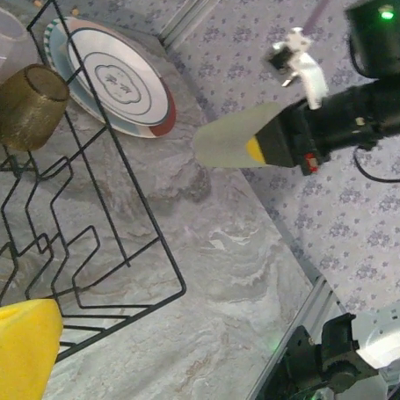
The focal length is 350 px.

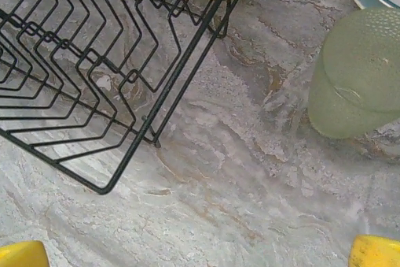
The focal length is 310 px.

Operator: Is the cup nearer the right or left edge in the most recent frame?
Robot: Right.
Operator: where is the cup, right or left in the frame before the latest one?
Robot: Left.
